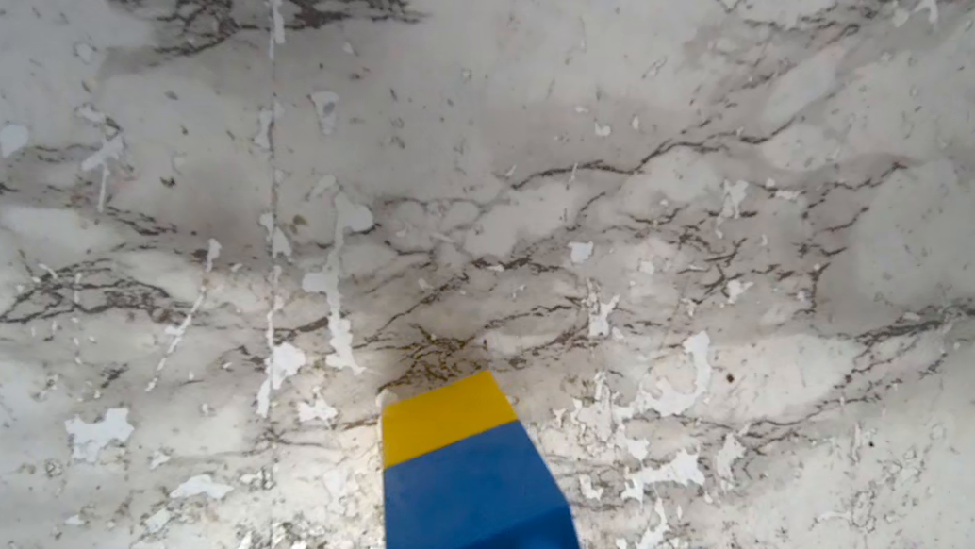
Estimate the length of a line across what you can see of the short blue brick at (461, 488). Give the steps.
Real size ≈ 3.4 cm
Edges: (385, 491), (557, 486)
Size in pixels = √((557 - 385)² + (491 - 486)²) = 172 px
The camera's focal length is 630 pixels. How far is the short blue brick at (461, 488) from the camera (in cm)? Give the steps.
Depth = focal length × real size / size in pixels = 630 × 3.4 / 172 = 12.5 cm
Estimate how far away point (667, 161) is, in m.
0.181
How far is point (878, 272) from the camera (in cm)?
20.2
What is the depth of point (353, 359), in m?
0.173
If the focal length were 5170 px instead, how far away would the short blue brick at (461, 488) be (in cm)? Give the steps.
Depth = focal length × real size / size in pixels = 5170 × 3.4 / 172 = 102.2 cm
